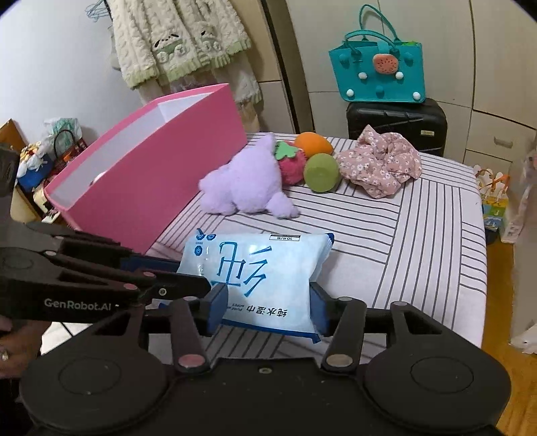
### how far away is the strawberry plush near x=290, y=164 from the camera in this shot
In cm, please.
Around 27.4 cm.

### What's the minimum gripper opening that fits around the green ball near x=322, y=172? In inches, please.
Looks like 1.6 in.

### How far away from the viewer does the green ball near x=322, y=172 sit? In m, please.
It's 0.260 m away.

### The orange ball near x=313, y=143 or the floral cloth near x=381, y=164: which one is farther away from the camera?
the orange ball

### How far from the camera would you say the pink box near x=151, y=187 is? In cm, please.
27.0 cm or so.

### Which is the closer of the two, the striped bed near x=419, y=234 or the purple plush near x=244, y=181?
I'd say the striped bed.

